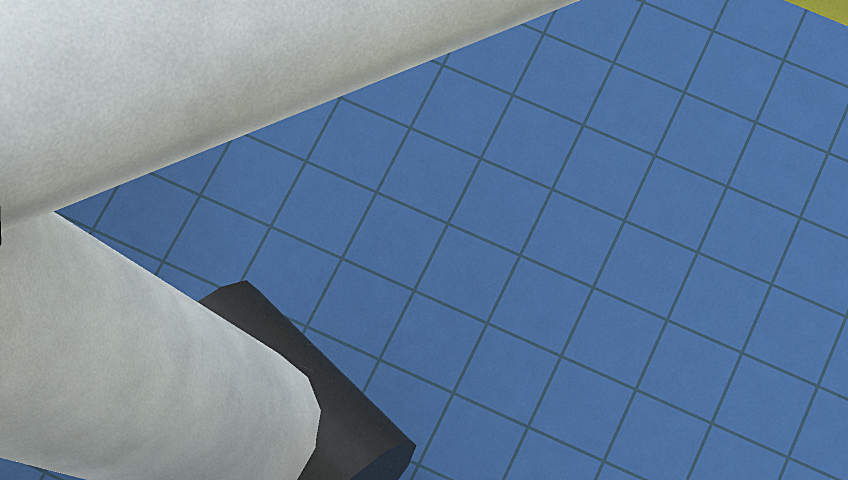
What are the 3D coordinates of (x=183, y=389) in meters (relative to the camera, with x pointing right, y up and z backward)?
(-0.060, -0.037, -0.487)

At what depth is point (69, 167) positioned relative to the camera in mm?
319

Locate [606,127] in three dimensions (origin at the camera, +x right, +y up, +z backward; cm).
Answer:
(8.2, 5.1, -88.0)

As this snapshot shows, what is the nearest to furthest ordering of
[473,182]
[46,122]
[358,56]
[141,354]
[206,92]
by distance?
1. [46,122]
2. [206,92]
3. [358,56]
4. [141,354]
5. [473,182]

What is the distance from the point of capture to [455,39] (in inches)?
14.85

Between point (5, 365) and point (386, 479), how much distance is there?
0.307 meters

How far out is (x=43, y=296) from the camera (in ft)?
1.276

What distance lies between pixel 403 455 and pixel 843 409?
0.815 feet

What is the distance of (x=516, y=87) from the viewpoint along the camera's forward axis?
34.91 inches

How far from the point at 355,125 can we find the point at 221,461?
1.153ft

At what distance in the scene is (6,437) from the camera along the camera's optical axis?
41.7cm

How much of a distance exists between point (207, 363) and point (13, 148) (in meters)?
0.206

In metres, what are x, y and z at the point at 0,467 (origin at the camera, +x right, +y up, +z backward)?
(-0.177, -0.095, -0.817)

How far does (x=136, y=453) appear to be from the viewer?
1.594 feet

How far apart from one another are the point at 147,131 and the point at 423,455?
50.9cm

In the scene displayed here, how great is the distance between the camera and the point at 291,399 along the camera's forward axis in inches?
23.67

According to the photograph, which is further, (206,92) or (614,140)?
(614,140)

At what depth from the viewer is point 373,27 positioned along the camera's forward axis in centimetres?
35.2

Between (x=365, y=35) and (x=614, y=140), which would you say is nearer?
(x=365, y=35)

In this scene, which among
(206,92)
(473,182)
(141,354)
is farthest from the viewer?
(473,182)

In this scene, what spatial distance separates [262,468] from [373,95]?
0.328 m

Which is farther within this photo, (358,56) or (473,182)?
(473,182)

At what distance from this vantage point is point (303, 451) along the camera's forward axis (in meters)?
0.622
